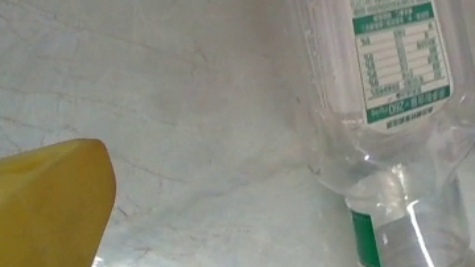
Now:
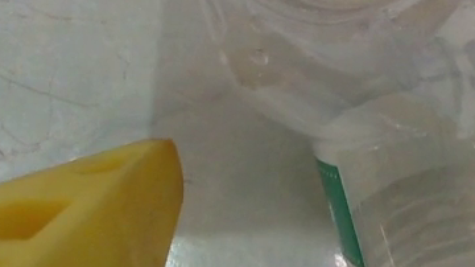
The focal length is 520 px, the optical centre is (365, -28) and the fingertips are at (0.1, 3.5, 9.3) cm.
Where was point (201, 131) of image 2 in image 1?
[256, 197]
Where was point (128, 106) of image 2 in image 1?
[212, 182]
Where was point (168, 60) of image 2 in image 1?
[238, 151]
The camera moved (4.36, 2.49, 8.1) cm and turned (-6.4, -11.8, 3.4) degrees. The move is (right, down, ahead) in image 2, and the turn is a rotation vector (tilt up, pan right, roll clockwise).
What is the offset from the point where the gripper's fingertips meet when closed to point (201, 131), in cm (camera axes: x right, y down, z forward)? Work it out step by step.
Match in image 1: (256, 197)
Lens distortion: small
With the camera's turn undone = (256, 197) rotated by (6.4, 11.8, -3.4) degrees = (378, 130)
Shift in x = 378 - 201 = 177 px
Pixels from centre = 378 - 365 = 13 px
Depth = (focal length · move right - pixels from centre · move ahead) / shift = (520 · 4.36 - 13 · 8.1) / 177 = (2267.2 - 105.3) / 177 = 2161.9 / 177 = 12.2 cm
Right of the camera = (x - centre x) · depth / focal length = (201 - 365) · 12.2 / 520 = -3.8 cm
Down from the camera = (y - centre y) · depth / focal length = (131 - (-28)) · 12.2 / 520 = 3.7 cm
Offset = (right, down, depth) - fingertips = (-3.8, 3.7, 12.2) - (0.1, 3.5, 9.3) = (-3.9, 0.2, 2.9) cm
Between the fingers? no
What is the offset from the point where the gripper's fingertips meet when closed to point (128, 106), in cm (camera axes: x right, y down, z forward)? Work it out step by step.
Match in image 1: (212, 182)
Lens distortion: small
With the camera's turn undone = (212, 182) rotated by (6.4, 11.8, -3.4) degrees = (337, 116)
Shift in x = 337 - 128 = 209 px
Pixels from centre = 337 - 365 = -28 px
Depth = (focal length · move right - pixels from centre · move ahead) / shift = (520 · 4.36 - (-28) · 8.1) / 209 = (2267.2 - (-226.8)) / 209 = 2494 / 209 = 11.9 cm
Right of the camera = (x - centre x) · depth / focal length = (128 - 365) · 11.9 / 520 = -5.4 cm
Down from the camera = (y - centre y) · depth / focal length = (106 - (-28)) · 11.9 / 520 = 3.1 cm
Offset = (right, down, depth) - fingertips = (-5.4, 3.1, 11.9) - (0.1, 3.5, 9.3) = (-5.5, -0.4, 2.6) cm
Between the fingers? no
